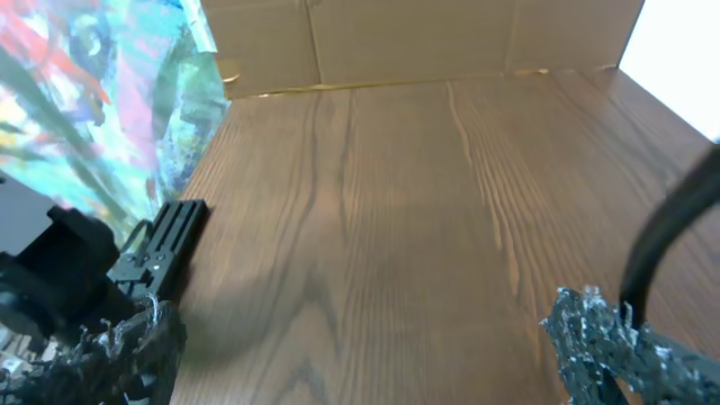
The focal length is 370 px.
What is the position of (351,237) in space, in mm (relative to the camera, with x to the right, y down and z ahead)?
(-6, 47, 465)

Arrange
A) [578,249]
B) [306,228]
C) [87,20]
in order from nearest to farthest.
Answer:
1. [578,249]
2. [306,228]
3. [87,20]

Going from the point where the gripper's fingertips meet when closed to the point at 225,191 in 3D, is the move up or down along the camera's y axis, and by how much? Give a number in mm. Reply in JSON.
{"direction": "up", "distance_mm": 49}

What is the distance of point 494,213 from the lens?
1.546 feet

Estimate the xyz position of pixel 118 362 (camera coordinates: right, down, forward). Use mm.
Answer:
(-47, 32, 71)

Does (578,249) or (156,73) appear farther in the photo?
(156,73)

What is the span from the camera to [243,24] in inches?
27.98

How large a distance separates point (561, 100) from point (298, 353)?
24.50 inches

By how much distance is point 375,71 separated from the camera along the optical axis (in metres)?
0.764

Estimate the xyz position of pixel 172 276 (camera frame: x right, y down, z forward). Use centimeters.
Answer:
(-21.7, 8.9, 42.8)

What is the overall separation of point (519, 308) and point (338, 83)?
588 mm

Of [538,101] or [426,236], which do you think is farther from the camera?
[538,101]

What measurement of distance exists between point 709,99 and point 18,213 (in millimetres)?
823

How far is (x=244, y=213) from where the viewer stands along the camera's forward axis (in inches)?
20.56

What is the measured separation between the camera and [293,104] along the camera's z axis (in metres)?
0.758

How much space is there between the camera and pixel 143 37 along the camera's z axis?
0.734 meters

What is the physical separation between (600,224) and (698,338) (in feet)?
0.479

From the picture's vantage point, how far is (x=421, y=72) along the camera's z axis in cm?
76.2

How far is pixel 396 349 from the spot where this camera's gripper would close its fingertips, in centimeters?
28.2

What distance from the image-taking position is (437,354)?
0.344 metres

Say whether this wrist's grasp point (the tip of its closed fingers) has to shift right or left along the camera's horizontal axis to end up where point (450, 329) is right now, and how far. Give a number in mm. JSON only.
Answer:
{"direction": "right", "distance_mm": 94}

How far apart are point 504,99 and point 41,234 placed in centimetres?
69.2

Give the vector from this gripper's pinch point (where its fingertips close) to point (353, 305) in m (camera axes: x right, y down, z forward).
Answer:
(-0.003, 0.078, 0.298)

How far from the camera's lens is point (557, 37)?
0.702 m

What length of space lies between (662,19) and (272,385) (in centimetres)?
81.7

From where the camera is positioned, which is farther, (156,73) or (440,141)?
(156,73)

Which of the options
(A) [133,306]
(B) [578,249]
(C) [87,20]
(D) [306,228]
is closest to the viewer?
(A) [133,306]
